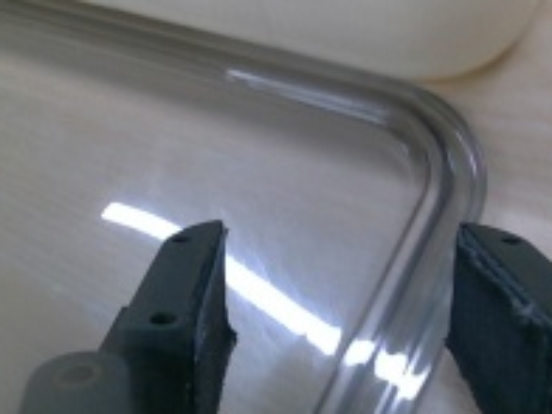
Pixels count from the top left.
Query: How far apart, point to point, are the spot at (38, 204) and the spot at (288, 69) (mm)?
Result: It comes to 75mm.
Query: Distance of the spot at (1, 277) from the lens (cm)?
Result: Estimated at 15.3cm.
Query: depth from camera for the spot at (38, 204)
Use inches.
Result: Somewhere near 6.4in.
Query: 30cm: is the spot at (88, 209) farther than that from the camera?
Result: no
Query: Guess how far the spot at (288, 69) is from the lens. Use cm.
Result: Close to 16.2cm.
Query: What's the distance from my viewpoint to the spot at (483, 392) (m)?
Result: 0.097m, roughly.
